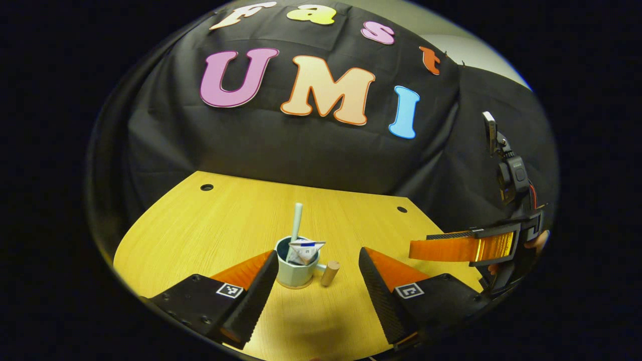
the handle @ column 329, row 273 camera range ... 23.6 cm
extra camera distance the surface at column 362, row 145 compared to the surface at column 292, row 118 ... 10.8 cm
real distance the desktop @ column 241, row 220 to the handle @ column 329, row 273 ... 29.4 cm
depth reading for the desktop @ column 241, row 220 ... 39.7 cm
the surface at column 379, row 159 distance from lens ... 70.5 cm
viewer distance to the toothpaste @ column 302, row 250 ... 19.8 cm
